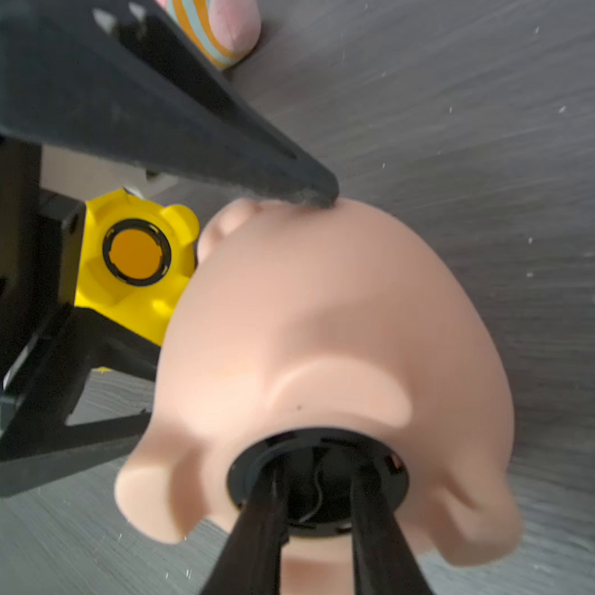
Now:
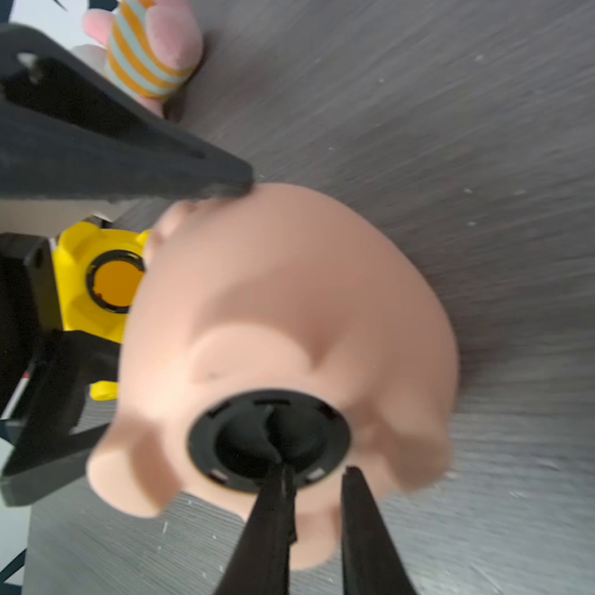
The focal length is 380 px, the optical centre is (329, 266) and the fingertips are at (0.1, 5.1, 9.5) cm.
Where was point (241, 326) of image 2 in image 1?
[345, 360]
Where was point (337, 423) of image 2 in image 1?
[400, 476]
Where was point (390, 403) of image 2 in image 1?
[462, 464]
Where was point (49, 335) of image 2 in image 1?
[60, 308]
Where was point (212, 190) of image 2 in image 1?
[303, 195]
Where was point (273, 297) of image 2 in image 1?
[370, 331]
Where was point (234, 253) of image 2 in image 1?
[322, 272]
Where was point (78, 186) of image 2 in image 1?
[179, 160]
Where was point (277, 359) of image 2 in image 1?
[368, 401]
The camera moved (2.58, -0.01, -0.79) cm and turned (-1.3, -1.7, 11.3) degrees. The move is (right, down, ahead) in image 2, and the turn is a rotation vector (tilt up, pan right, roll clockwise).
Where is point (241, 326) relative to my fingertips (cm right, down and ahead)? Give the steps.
Same point in image 1: (345, 360)
Lens distortion: small
With the camera's turn undone = (345, 360) rotated by (1.3, 1.7, -11.3) degrees = (373, 345)
Shift in x = 373 - 241 = 132 px
Pixels from centre = 373 - 329 = 44 px
Depth = (focal length * move right - pixels from centre * move ahead) / shift = (380 * 2.58 - 44 * (-0.79)) / 132 = (980.4 - (-34.76)) / 132 = 1015.16 / 132 = 7.7 cm
Right of the camera = (x - centre x) * depth / focal length = (241 - 329) * 7.7 / 380 = -1.8 cm
Down from the camera = (y - centre y) * depth / focal length = (326 - 266) * 7.7 / 380 = 1.2 cm
From the fingertips = (right, down, depth) - fingertips = (-1.8, 1.2, 7.7) - (0.1, 5.1, 9.5) = (-1.9, -3.9, -1.8) cm
Between the fingers? no
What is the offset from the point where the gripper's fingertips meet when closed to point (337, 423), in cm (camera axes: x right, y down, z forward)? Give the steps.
Same point in image 1: (400, 476)
Lens distortion: small
With the camera's turn undone = (400, 476) rotated by (1.3, 1.7, -11.3) degrees = (450, 448)
Shift in x = 450 - 337 = 113 px
Pixels from centre = 450 - 329 = 121 px
Depth = (focal length * move right - pixels from centre * move ahead) / shift = (380 * 2.58 - 121 * (-0.79)) / 113 = (980.4 - (-95.59)) / 113 = 1075.99 / 113 = 9.5 cm
Right of the camera ~ 0.2 cm
Down from the camera ~ 3.7 cm
From the fingertips = (right, down, depth) - fingertips = (0.2, 3.7, 9.5) - (0.1, 5.1, 9.5) = (0.1, -1.4, 0.0) cm
Between the fingers? maybe
